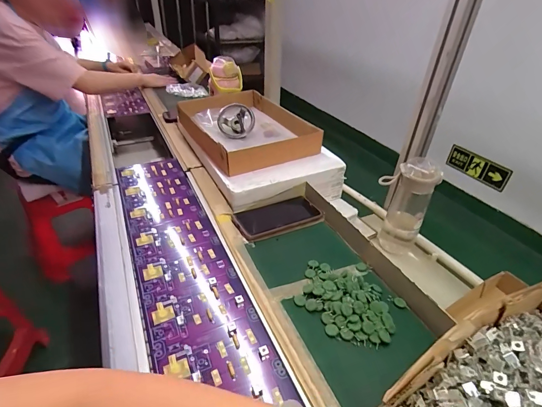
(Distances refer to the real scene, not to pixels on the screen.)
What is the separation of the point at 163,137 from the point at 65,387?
937 millimetres

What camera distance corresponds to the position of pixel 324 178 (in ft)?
2.343

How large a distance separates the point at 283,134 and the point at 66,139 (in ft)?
3.379

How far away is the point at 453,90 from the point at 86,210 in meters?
2.110

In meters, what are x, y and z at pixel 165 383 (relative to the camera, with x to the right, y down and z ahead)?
(-0.080, 0.137, 0.239)

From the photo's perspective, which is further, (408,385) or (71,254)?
(71,254)

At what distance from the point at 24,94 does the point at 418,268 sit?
56.68 inches

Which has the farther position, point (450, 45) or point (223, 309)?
point (450, 45)

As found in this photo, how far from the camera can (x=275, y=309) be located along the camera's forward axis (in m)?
0.435

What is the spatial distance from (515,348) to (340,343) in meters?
0.181

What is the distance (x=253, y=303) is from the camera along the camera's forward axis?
1.483 ft

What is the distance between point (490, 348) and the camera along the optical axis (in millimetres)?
320

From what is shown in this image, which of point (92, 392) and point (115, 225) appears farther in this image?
point (115, 225)

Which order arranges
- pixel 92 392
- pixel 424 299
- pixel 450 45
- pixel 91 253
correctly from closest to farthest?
pixel 92 392 → pixel 424 299 → pixel 450 45 → pixel 91 253

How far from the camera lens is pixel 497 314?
329mm

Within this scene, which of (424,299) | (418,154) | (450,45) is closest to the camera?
(424,299)

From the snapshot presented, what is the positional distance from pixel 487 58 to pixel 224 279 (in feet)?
5.542

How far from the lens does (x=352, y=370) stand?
14.82 inches

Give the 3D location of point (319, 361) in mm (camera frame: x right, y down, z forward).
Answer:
(59, 193, 385)

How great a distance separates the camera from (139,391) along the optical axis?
0.231m

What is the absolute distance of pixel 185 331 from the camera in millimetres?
416

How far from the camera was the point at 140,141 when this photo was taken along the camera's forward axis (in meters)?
1.128

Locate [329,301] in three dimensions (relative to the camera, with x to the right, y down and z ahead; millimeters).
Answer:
(81, 136, 436)
